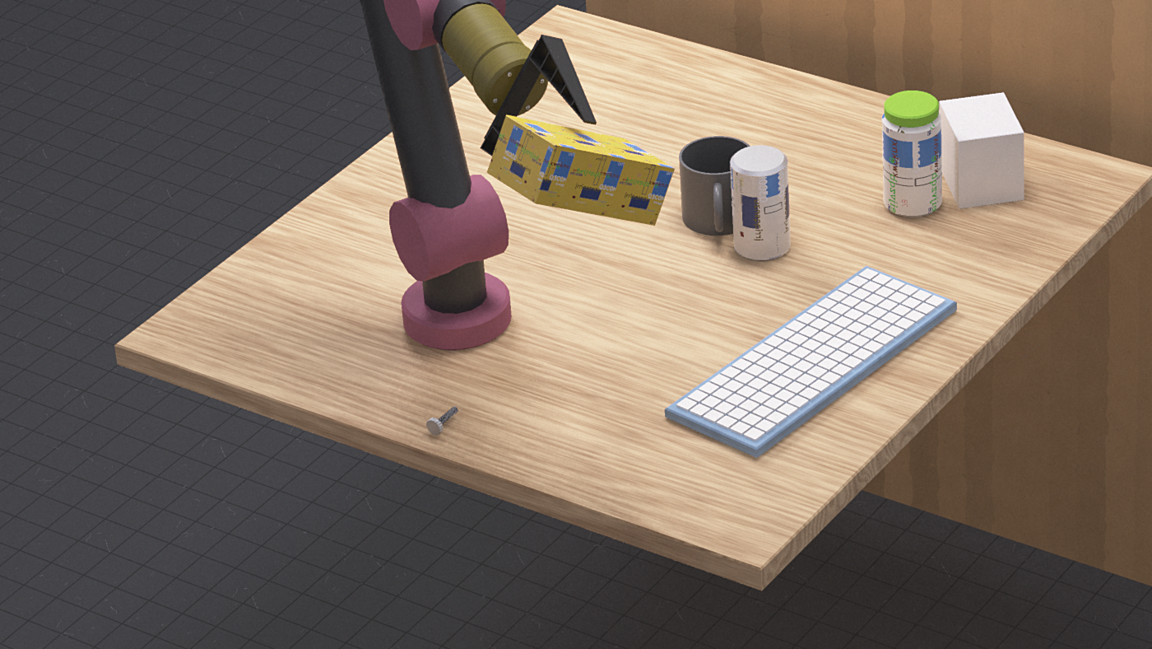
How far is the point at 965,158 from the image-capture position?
4574mm

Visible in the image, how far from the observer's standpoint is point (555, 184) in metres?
3.958

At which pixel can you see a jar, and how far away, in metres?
(912, 154), 4.548 metres

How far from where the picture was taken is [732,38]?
505.2 centimetres

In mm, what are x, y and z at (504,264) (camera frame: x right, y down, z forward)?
(-84, -70, 4571)

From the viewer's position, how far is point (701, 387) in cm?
430.5

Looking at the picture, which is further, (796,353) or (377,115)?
(377,115)

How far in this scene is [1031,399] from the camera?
5.067 m

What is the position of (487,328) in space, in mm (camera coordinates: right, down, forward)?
(-100, 4, 4420)

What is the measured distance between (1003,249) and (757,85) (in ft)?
1.607

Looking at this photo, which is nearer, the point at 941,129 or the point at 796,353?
the point at 796,353

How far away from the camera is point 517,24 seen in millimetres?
6470

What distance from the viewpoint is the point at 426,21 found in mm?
4202

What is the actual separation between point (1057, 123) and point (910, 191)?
327 millimetres

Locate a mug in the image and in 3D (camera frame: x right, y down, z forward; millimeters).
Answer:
[708,184], at (154, -163, 4558)

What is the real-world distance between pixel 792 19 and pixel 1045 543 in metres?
0.786

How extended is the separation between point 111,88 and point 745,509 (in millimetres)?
2490

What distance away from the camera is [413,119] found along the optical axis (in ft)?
14.215

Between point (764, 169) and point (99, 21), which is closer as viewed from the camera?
point (764, 169)
